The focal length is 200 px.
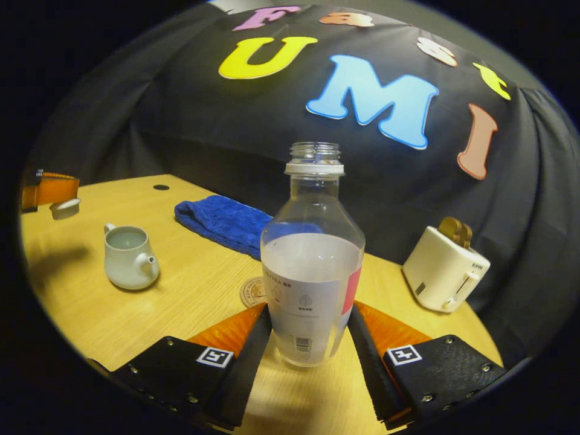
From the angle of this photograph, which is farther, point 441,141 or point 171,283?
point 441,141

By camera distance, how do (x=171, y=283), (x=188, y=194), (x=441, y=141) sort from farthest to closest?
(x=188, y=194) > (x=441, y=141) > (x=171, y=283)

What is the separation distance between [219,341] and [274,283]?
0.05 meters

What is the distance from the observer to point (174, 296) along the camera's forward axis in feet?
0.69

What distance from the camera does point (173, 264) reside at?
27.5 cm

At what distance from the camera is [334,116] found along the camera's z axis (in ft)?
1.58

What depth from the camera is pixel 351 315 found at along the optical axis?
114mm

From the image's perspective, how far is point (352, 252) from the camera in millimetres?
88

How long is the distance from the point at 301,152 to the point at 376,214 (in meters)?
0.50

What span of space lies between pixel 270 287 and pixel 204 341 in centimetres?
5.4

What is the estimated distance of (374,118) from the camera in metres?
0.45

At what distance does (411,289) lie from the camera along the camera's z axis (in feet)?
1.22

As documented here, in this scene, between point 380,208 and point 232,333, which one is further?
point 380,208

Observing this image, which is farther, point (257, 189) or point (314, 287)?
point (257, 189)

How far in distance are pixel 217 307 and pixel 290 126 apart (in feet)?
1.80

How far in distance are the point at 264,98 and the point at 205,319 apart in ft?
2.17

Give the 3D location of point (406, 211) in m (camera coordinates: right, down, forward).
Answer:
(0.339, -0.023, 0.493)

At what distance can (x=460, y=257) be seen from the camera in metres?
0.25

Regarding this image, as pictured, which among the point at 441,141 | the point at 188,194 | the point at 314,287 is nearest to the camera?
the point at 314,287

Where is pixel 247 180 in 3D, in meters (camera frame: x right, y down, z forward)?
(-0.141, -0.136, 0.616)

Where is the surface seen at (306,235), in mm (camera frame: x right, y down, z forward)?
(7, 9, 87)

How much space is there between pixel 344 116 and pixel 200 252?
53.5 cm

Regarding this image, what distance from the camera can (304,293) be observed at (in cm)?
8.4
